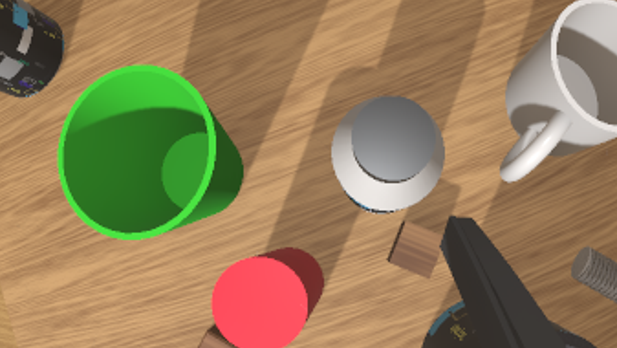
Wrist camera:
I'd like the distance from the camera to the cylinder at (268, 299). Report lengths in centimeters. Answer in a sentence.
The distance between the lens and the cylinder at (268, 299) is 20.1 cm.

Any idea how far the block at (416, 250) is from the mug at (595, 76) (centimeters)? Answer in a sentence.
The mug at (595, 76) lies at a distance from the block at (416, 250) of about 15.4 cm.

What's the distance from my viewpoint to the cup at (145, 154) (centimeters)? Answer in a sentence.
The camera depth at the cup at (145, 154) is 27.6 cm.

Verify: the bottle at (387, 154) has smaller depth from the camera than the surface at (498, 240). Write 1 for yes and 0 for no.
1

